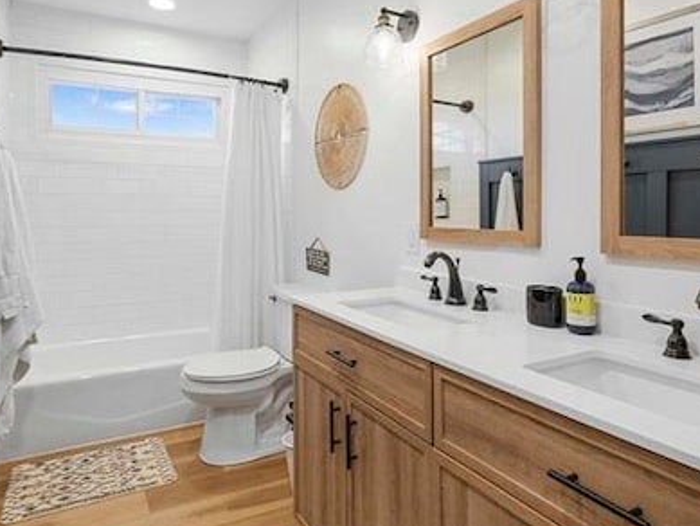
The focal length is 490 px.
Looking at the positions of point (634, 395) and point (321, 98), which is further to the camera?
point (321, 98)

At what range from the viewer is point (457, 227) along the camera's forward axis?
1792mm

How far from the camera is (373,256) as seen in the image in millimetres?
2277

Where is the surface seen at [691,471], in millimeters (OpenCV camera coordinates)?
(464, 279, 730)

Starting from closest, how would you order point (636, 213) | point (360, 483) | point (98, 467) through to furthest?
point (636, 213) < point (360, 483) < point (98, 467)

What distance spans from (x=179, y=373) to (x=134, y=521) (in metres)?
0.91

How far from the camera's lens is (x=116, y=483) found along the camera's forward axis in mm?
2296

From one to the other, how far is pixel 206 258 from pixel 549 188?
277 cm

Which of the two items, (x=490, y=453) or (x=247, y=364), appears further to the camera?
(x=247, y=364)

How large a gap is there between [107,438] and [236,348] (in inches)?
32.4

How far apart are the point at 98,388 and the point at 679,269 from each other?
263 cm

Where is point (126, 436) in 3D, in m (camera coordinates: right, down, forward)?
(-1.24, 0.95, 2.74)

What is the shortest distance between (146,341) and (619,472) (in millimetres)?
3204

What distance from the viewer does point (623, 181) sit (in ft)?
4.18

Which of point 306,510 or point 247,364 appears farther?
point 247,364

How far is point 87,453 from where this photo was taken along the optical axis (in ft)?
8.43

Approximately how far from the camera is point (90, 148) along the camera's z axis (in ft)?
10.5

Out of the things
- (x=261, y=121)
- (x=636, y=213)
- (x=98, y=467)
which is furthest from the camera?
(x=261, y=121)

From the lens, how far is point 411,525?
129 cm

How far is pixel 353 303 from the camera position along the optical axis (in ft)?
5.99

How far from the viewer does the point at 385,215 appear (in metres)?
2.18

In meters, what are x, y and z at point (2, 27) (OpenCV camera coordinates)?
(-2.01, -1.36, 2.61)

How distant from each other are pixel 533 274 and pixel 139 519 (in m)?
1.81
